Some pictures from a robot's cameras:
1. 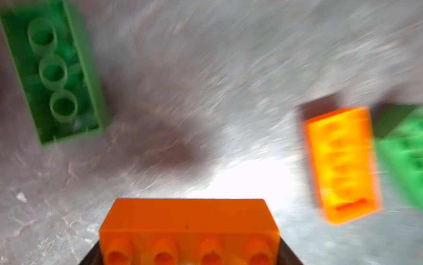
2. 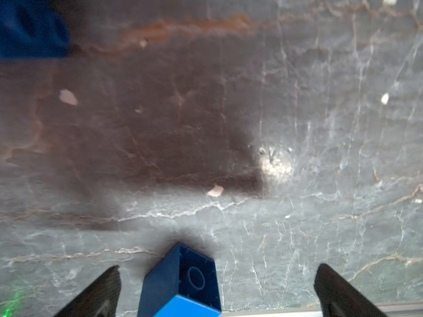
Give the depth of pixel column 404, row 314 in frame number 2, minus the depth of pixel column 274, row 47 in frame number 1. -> 67 millimetres
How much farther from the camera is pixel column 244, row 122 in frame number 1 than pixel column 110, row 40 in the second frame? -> 64 millimetres
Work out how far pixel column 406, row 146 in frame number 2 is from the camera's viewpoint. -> about 117 millimetres
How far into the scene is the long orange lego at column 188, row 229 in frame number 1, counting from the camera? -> about 75 millimetres
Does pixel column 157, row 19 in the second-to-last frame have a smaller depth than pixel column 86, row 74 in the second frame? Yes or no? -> no
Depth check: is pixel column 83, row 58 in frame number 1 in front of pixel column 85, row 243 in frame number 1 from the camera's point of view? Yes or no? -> yes
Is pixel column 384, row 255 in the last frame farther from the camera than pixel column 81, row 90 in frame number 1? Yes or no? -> yes
